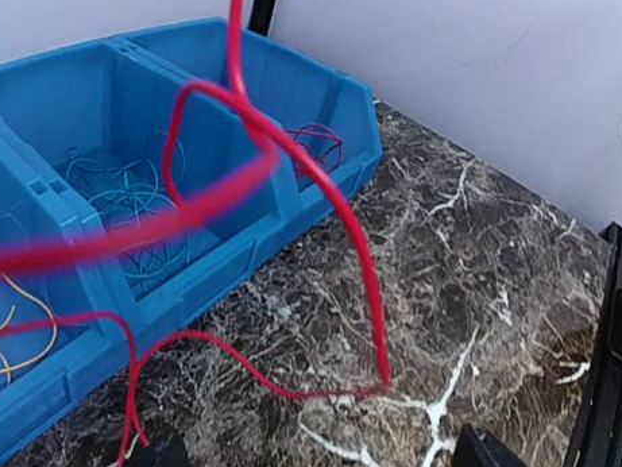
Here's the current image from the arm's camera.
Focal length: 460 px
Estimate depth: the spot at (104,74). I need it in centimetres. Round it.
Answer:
Roughly 37 centimetres from the viewpoint.
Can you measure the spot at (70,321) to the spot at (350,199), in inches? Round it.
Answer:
I'd say 12 inches.
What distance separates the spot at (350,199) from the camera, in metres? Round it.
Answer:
It's roughly 0.47 metres from the lens.
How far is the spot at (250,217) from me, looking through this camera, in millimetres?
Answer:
I'd say 344 millimetres.
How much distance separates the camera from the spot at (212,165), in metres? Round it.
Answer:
Maybe 0.34 metres.
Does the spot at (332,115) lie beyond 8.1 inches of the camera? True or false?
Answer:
True.
